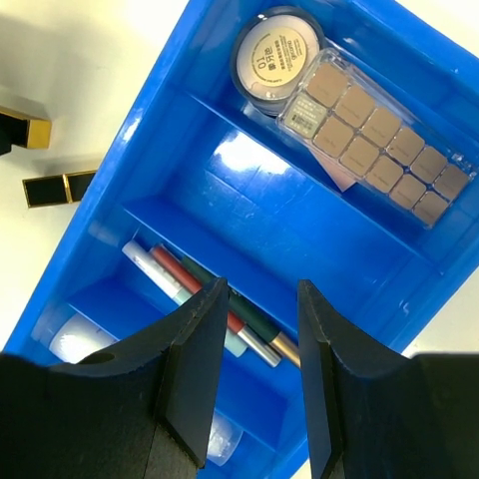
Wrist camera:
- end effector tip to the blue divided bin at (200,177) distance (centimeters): 16.4
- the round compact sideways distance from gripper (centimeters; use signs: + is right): +0.6
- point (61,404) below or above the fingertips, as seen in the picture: below
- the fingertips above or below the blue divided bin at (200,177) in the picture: below
